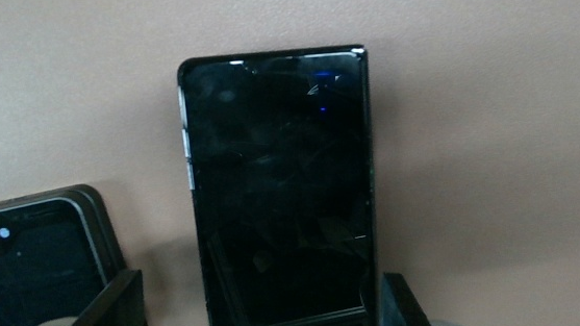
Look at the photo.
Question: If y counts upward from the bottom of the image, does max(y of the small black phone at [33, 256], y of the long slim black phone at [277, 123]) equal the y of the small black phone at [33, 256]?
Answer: no

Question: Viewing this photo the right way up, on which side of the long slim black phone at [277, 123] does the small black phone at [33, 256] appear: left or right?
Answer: left

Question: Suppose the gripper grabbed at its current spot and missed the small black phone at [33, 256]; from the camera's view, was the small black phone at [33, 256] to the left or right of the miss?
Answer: left

